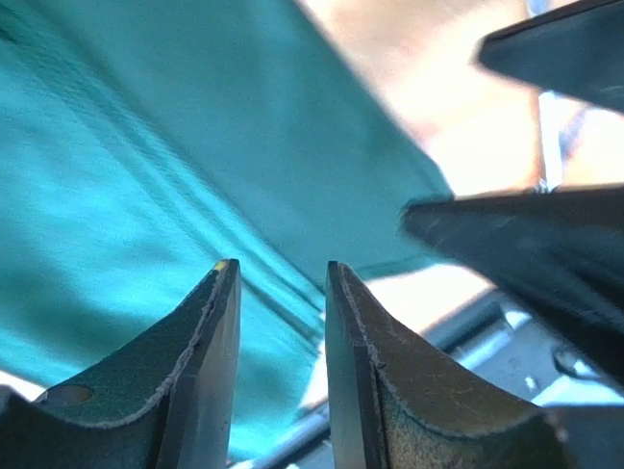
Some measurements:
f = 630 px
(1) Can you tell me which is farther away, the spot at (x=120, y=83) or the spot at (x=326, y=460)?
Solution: The spot at (x=326, y=460).
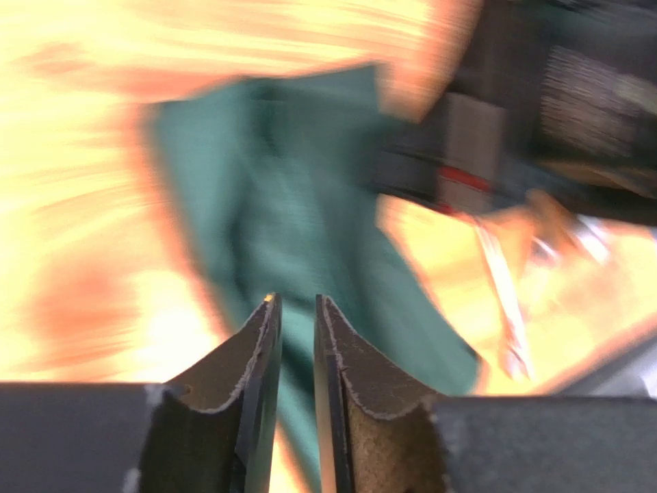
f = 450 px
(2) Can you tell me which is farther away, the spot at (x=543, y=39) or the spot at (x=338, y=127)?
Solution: The spot at (x=338, y=127).
